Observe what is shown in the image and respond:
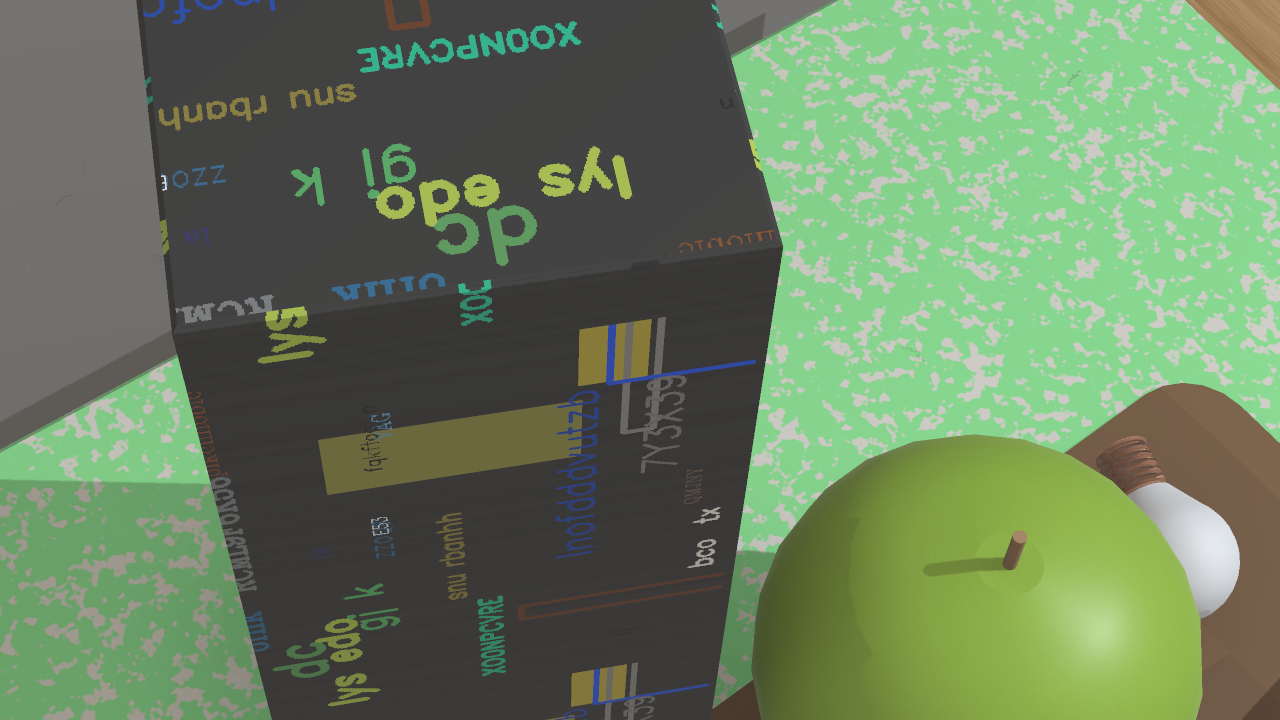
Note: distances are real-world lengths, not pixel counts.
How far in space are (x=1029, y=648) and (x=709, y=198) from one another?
0.141m

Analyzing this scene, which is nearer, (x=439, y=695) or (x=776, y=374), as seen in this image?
(x=439, y=695)

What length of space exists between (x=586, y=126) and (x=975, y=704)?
149mm

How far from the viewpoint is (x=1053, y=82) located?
0.555m

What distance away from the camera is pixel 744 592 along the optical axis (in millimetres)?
480

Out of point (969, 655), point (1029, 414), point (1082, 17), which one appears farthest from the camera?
point (1082, 17)

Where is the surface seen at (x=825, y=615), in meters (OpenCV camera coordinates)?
(0.033, 0.045, 0.406)

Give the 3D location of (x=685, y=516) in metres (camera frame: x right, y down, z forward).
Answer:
(0.007, 0.023, 0.339)

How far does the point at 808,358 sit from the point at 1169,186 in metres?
0.100

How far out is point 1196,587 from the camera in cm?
46.1

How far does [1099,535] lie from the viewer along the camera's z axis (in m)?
0.406

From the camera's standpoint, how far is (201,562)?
0.480 metres

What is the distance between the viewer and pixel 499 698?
382mm

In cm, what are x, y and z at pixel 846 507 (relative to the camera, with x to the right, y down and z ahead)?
(3.7, 2.7, 41.7)

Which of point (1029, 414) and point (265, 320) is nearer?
point (265, 320)

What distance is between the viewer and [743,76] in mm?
553

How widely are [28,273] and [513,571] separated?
0.787 ft

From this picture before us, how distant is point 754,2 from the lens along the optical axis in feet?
2.133

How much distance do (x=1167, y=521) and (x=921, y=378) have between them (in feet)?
0.229

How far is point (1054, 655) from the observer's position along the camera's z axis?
393 millimetres

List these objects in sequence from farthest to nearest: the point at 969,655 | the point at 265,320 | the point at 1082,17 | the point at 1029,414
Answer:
the point at 1082,17 > the point at 1029,414 > the point at 969,655 > the point at 265,320

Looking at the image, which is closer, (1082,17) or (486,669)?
(486,669)

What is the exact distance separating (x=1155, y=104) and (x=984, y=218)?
5.6 cm
